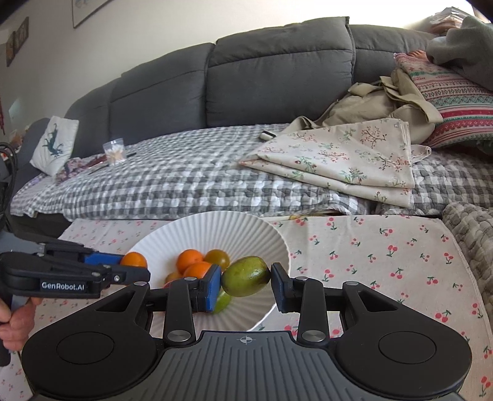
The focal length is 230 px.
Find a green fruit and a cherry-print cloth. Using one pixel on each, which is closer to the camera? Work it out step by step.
Green fruit: at (249, 273), depth: about 13.1 cm
Cherry-print cloth: at (411, 259), depth: about 21.4 cm
Depths: 13.1 < 21.4
Answer: green fruit
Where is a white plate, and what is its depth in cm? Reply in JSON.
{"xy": [242, 234], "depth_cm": 29.3}
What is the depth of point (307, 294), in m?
0.085
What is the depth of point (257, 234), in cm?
28.1
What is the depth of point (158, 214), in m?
0.408
